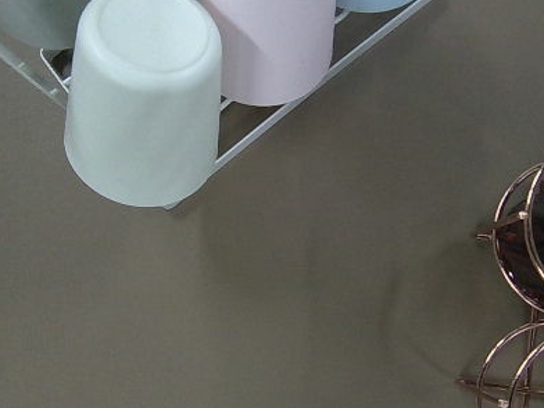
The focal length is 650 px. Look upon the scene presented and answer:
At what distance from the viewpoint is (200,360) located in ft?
1.29

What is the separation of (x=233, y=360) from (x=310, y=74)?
181 millimetres

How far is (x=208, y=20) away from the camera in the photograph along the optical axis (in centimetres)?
26.5

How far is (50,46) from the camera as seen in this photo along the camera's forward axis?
1.150 ft

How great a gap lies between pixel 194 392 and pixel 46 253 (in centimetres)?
12.7

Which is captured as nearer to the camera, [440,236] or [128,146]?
[128,146]

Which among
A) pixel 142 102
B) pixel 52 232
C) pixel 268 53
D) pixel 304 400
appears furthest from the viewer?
pixel 52 232

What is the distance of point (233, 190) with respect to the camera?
1.333 ft

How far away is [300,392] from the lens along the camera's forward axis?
0.38 meters

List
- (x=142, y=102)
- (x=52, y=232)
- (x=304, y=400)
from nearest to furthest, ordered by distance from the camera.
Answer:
(x=142, y=102) < (x=304, y=400) < (x=52, y=232)

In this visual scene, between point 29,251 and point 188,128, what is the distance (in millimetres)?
188

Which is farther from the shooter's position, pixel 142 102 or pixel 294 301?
pixel 294 301

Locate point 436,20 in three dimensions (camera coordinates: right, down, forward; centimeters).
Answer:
(10.5, -11.7, 41.1)

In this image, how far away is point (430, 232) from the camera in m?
0.39

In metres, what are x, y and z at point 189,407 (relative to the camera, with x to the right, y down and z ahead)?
(-0.050, 0.123, 0.389)

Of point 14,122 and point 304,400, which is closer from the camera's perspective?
point 304,400

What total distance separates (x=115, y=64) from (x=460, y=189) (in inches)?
9.11

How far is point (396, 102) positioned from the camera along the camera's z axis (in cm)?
40.6

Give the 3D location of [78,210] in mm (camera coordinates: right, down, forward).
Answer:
(-121, 4, 414)

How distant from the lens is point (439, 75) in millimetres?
406

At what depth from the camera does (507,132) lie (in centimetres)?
39.6

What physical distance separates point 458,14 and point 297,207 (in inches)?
6.32

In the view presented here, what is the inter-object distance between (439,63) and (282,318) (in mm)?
188
